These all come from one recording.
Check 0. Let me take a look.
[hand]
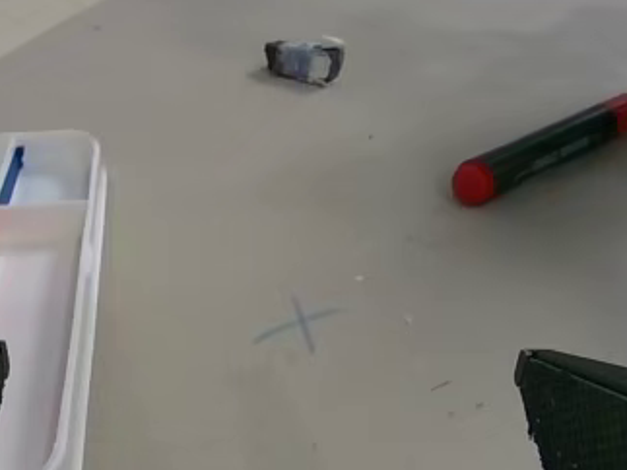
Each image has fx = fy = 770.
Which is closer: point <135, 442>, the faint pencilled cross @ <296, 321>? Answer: point <135, 442>
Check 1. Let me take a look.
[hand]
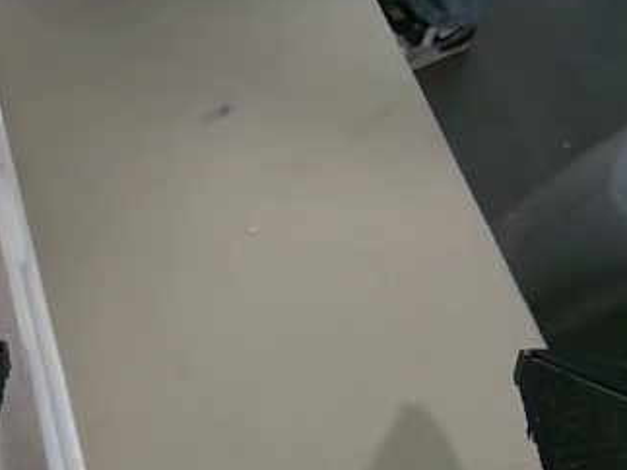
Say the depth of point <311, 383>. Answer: 13.0 cm
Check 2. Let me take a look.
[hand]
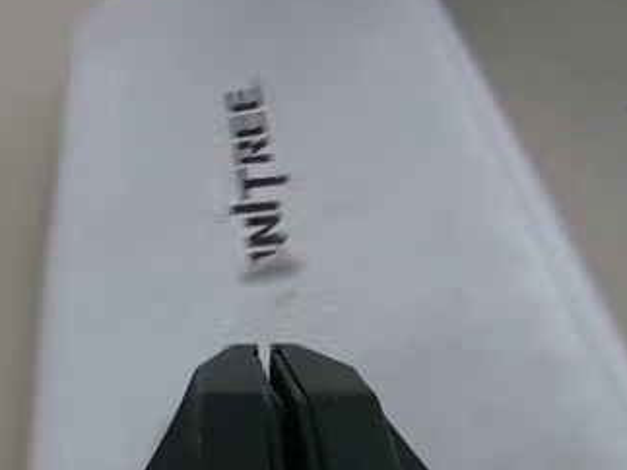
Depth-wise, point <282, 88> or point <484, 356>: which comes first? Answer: point <484, 356>
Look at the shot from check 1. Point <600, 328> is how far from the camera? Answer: 40.0 cm
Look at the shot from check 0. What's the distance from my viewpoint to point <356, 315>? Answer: 25.8 cm
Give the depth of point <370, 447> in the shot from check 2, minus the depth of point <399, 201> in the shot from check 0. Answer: -26.0 cm
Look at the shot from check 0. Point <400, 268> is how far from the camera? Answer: 28.5 cm
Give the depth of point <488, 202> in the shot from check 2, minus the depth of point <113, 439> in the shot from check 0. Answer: -8.1 cm
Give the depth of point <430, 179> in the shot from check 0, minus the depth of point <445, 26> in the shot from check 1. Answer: -95.0 cm
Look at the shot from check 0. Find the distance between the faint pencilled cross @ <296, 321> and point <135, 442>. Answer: 7.1 cm
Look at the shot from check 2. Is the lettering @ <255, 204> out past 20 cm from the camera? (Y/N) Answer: N
